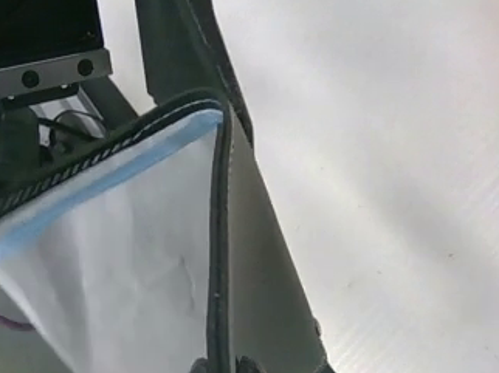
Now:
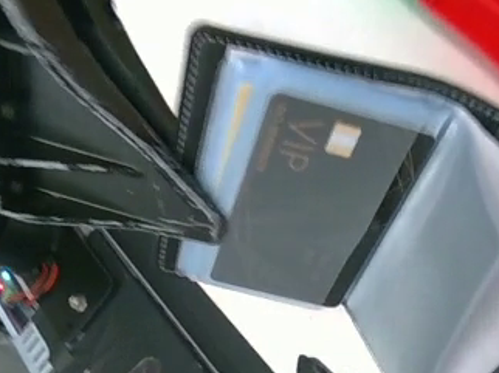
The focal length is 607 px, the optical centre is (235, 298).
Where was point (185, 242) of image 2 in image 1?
moved
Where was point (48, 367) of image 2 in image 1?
hidden
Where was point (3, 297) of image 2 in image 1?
hidden
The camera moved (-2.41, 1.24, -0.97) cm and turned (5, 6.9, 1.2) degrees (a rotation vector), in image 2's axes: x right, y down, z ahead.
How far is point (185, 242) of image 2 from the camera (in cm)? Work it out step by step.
In image 1: it moved, so can't triangulate
Depth ≈ 23.1 cm
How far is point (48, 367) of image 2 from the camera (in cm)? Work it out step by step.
In image 1: hidden, so can't triangulate
Depth ≈ 50.3 cm
